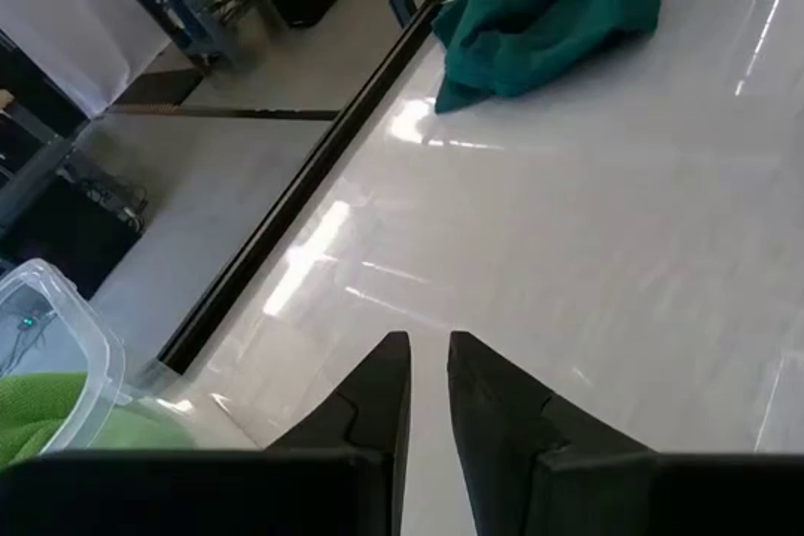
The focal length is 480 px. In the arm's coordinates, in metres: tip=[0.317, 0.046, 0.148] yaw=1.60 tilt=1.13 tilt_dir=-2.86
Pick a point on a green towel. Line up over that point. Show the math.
Green towel: pixel (515, 42)
Going straight down, the gripper lands at: (580, 521)
Gap right in the image ≈ 0.047 m (as if seen from straight overhead; perspective puts the point's pixel left of the landing spot)
Gap up in the image ≈ 0.343 m
Image right, in the arm's axes = (cos(yaw), sin(yaw)) = (cos(1.60), sin(1.60)) = (-0.029, 1.000)
Image up, in the arm's axes = (-sin(yaw), cos(yaw)) = (-1.000, -0.029)
Move = gap right · image right + gap up · image up = 0.047 · (-0.029, 1.000) + 0.343 · (-1.000, -0.029) = (-0.344, 0.037) m
Goal = tip + move = (0.317, 0.046) + (-0.344, 0.037) = (-0.027, 0.083) m
Distance to move = √((-0.344)² + 0.037²) = 0.346 m
Lined up to begin with (within 0.02 m)? 0.346 ≥ 0.02, so no
